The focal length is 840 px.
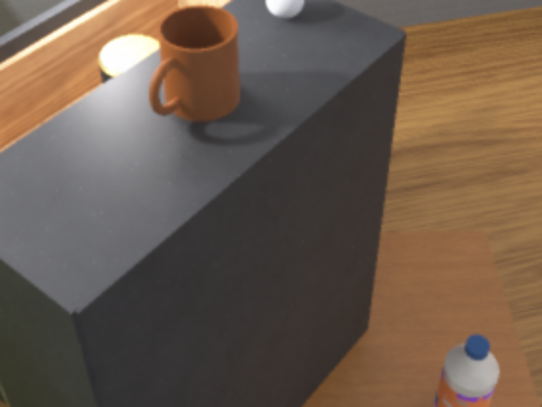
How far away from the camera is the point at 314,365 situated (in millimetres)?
1155

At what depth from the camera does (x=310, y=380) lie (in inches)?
46.18

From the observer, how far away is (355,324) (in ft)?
3.998

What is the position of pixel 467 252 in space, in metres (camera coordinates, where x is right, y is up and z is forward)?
(0.322, -0.080, 1.384)

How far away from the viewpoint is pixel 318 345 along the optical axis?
113.1cm

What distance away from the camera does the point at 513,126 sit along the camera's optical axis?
1599mm

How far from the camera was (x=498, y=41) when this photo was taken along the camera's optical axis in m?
1.788

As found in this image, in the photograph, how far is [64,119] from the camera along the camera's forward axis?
79.4 centimetres

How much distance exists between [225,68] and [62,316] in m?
0.262

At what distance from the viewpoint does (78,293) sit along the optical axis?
65.4 centimetres

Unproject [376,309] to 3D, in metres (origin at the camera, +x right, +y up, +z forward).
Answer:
(0.163, -0.161, 1.308)

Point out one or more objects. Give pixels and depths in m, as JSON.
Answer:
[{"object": "bottle", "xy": [465, 386], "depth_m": 1.083}, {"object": "mug", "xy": [196, 72], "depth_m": 0.749}]
